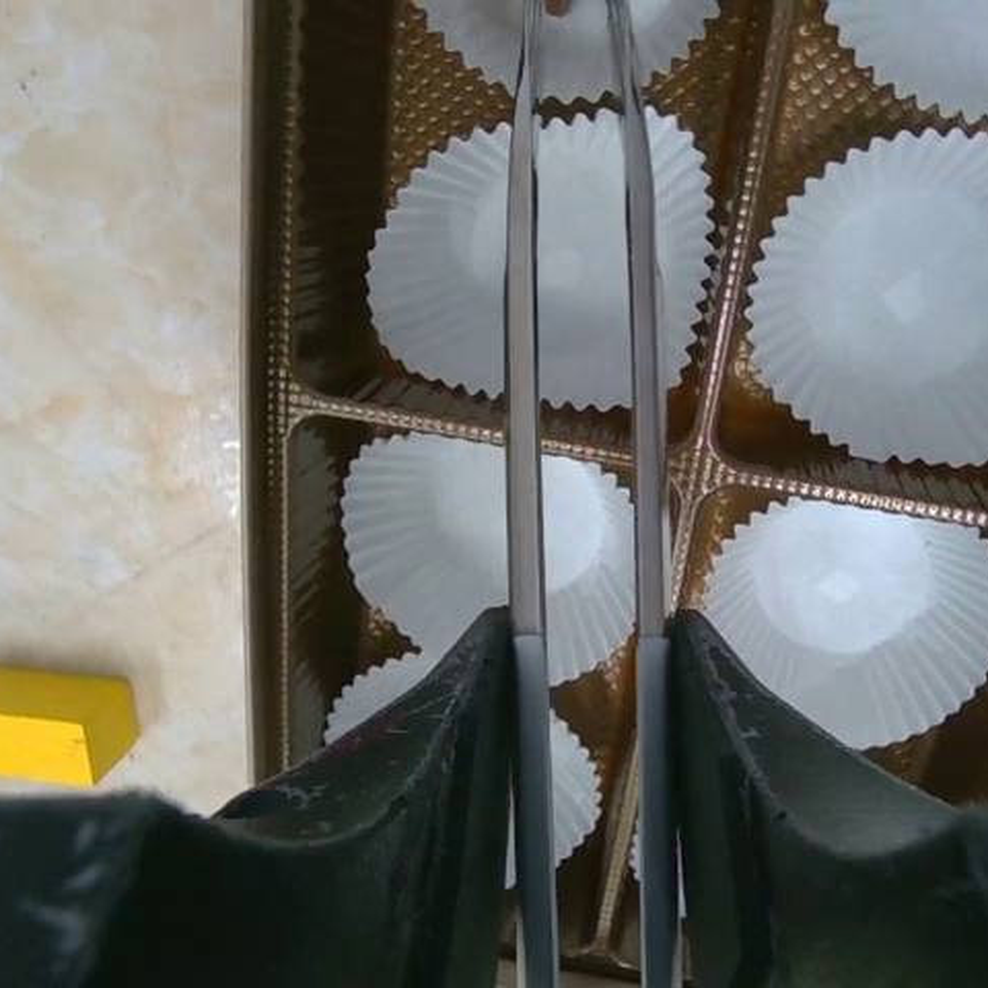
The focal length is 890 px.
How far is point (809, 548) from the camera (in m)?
0.24
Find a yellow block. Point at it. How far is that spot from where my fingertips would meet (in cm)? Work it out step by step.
Where the fingertips would meet: pixel (598, 623), depth ≈ 14.9 cm
Yellow block: pixel (36, 725), depth ≈ 27.7 cm
Forward = object depth − fingertip depth = 27.7 − 14.9 = 12.8 cm
Right of the fingertips ≈ -18.0 cm
Down from the fingertips ≈ 5.1 cm
Distance = √(forward² + right² + down²) = √(12.8² + (-18.0)² + 5.1²) = 22.7 cm
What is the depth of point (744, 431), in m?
0.21
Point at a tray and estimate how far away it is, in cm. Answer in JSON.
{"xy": [363, 97], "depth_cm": 20.6}
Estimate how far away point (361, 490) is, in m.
0.24
